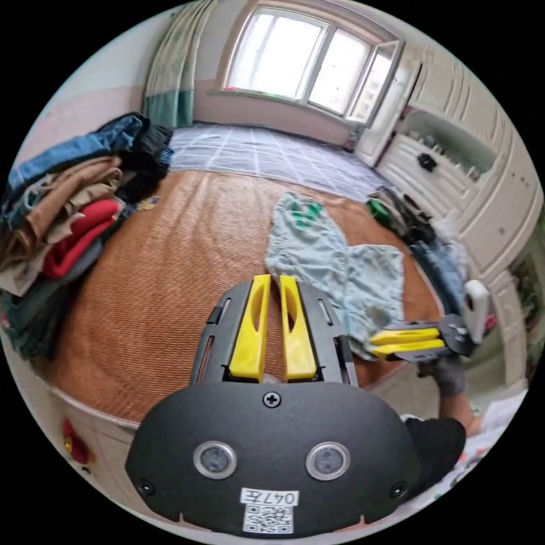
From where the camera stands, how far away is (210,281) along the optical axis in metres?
0.708

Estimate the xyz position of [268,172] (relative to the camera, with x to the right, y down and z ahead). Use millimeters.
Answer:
(-85, -1197, 1566)

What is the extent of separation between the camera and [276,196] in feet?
4.246

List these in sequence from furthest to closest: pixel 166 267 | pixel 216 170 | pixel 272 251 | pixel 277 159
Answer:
pixel 277 159 > pixel 216 170 > pixel 272 251 > pixel 166 267

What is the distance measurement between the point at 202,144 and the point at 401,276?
3.052 m

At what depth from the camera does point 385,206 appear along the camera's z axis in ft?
5.616

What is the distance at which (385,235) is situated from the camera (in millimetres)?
1574

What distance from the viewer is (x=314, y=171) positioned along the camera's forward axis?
2.019 metres

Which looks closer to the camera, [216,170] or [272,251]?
[272,251]

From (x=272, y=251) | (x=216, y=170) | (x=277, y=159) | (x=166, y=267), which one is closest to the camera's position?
(x=166, y=267)

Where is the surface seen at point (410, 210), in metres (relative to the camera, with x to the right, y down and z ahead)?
(1.792, -0.915, 1.564)

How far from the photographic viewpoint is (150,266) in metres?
0.643

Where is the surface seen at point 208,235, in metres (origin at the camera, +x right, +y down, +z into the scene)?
(-0.387, -0.246, 0.847)

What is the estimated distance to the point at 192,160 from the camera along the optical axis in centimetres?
136.3

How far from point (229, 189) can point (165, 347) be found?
3.956ft

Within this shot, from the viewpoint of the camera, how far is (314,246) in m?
1.045

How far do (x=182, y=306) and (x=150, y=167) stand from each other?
3.446 feet

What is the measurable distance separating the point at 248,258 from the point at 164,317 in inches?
19.79

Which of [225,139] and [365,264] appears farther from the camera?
[225,139]

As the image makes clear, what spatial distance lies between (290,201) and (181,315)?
1196 mm

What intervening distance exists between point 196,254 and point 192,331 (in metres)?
0.397

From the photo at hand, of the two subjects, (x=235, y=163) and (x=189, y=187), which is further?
(x=235, y=163)

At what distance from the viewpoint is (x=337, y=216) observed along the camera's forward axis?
1428 mm
